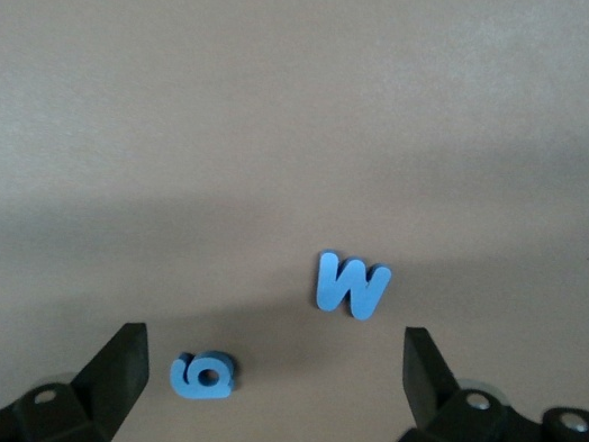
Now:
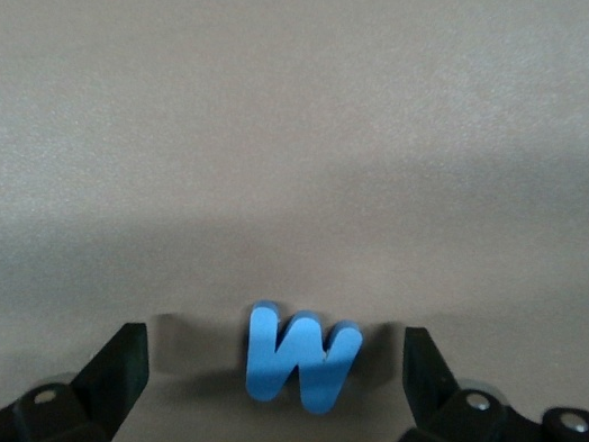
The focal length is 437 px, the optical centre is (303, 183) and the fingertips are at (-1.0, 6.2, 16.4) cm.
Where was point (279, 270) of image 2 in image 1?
[336, 228]
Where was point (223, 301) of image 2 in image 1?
[299, 248]
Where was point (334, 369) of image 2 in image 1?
[373, 293]
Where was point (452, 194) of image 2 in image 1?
[453, 182]
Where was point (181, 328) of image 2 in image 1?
[272, 264]
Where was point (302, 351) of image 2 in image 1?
[353, 281]
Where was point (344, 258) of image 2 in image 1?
[380, 222]
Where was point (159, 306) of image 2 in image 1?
[240, 253]
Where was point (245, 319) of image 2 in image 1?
[316, 260]
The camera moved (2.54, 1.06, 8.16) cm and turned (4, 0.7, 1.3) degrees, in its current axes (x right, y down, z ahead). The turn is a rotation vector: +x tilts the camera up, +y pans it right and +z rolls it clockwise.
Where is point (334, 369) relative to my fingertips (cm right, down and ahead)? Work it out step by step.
Same point in image 1: (373, 293)
Lens distortion: small
Corrected for the turn = (373, 293) rotated by (-4, -0.7, -1.3) degrees = (372, 324)
Parallax in y = 324 − 369 = -45 px
Pixels from centre = 324 − 183 = 141 px
Depth = (focal length × move down − pixels from centre × move ahead) ÷ parallax = (437 × 1.06 − 141 × 8.16) ÷ (-45) = (463.22 − 1150.56) ÷ (-45) = -687.34 ÷ (-45) = 15.3 cm
Right of the camera = (x − centre x) × depth ÷ focal length = (334 − 303) × 15.3 ÷ 437 = 1.1 cm
Down from the camera = (y − centre y) × depth ÷ focal length = (369 − 183) × 15.3 ÷ 437 = 6.5 cm
Offset = (right, down, depth) − fingertips = (1.1, 6.5, 15.3) − (-1.0, 6.2, 16.4) = (2.1, 0.3, -1.1) cm
Would closing now pinch that exact spot? maybe
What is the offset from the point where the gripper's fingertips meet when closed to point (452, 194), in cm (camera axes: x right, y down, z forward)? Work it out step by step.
Same point in image 1: (453, 182)
Lens distortion: small, but the parallax is too slight for a reliable depth
Depth ≈ 15.4 cm
Right of the camera = (x − centre x) × depth ÷ focal length = (452 − 303) × 15.4 ÷ 437 = 5.3 cm
Down from the camera = (y − centre y) × depth ÷ focal length = (194 − 183) × 15.4 ÷ 437 = 0.4 cm
Offset = (right, down, depth) − fingertips = (5.3, 0.4, 15.4) − (-1.0, 6.2, 16.4) = (6.3, -5.8, -1.0) cm
Would closing now pinch that exact spot? no
